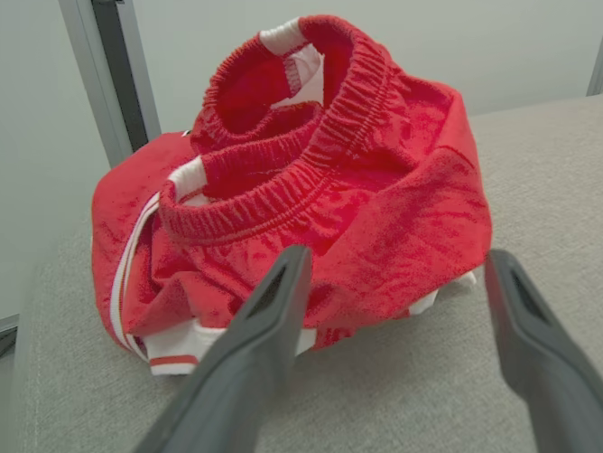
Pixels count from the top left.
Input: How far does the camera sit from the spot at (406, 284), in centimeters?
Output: 14.9 centimeters
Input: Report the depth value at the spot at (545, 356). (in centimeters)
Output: 6.8 centimeters
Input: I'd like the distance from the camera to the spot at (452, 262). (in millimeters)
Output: 151 millimeters
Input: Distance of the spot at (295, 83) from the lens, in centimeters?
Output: 20.1 centimeters
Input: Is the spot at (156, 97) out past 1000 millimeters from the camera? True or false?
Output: False
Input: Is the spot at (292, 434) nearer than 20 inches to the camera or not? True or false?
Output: True
